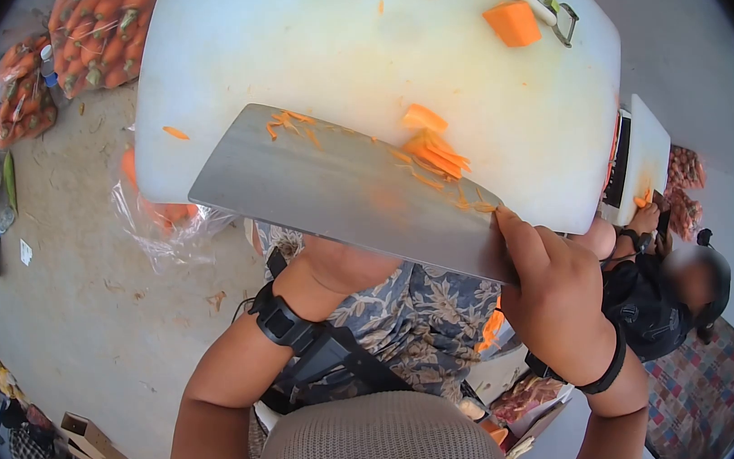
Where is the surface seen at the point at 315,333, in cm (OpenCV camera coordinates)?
(-4.7, 9.4, 23.6)

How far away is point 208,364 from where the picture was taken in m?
0.221

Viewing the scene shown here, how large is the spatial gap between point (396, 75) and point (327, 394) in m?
0.337

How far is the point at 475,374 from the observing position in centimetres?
117.7

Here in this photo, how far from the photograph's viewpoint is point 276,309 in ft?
0.735

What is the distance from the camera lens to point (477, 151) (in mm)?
229

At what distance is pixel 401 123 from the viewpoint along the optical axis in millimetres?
204

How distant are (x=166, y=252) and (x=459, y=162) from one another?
0.444 metres

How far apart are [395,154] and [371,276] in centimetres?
8.2

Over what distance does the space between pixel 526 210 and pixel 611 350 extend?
0.591 feet

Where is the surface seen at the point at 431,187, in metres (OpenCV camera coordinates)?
(0.041, -0.027, 0.170)

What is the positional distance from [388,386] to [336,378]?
0.062 meters

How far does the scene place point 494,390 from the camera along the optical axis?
128.0cm

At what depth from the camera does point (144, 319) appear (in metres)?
0.594

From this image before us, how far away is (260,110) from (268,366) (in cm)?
22.5

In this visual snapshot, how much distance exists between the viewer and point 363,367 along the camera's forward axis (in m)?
0.295

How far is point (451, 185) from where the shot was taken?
0.184 metres

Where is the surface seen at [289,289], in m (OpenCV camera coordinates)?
(-0.067, 0.051, 0.231)
